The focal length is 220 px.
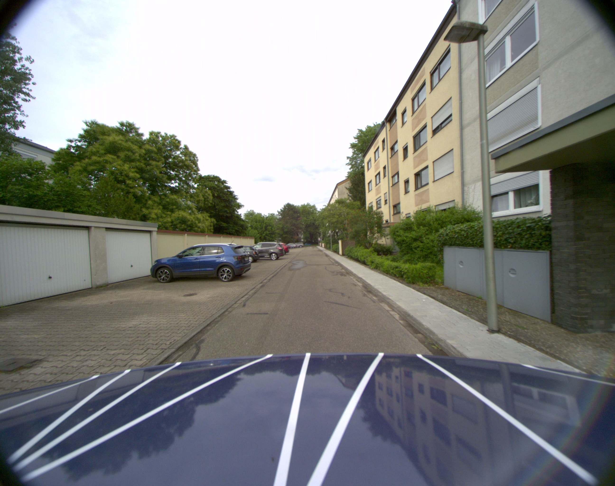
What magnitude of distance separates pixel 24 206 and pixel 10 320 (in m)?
9.33

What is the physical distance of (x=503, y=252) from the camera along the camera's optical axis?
12.7 feet

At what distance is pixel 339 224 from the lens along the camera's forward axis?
21.3 m

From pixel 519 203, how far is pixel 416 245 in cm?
397

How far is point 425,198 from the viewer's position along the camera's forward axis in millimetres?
14395

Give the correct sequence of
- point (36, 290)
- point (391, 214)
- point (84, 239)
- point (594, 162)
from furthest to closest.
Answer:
point (391, 214), point (84, 239), point (36, 290), point (594, 162)

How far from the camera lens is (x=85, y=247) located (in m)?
7.80

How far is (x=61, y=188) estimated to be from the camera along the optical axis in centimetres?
1189

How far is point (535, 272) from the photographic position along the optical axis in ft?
11.1

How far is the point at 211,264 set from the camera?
344 inches

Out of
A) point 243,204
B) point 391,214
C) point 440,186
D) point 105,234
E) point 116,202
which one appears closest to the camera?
point 105,234

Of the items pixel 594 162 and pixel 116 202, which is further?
pixel 116 202

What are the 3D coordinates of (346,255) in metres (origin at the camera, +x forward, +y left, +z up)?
(17.20, -3.01, -0.83)

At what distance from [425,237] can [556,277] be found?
6073mm

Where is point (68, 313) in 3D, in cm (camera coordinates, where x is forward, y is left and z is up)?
(553, 614, -175)

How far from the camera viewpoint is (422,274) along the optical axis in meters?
6.13

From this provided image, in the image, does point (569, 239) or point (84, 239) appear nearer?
point (569, 239)

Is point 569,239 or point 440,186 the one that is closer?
point 569,239

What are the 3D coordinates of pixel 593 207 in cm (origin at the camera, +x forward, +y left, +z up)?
(274, -362, 48)

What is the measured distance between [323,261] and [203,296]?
1205 centimetres

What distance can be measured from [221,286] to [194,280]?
1.16m

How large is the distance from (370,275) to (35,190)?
1723cm

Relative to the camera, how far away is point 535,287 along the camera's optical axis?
3.39 meters
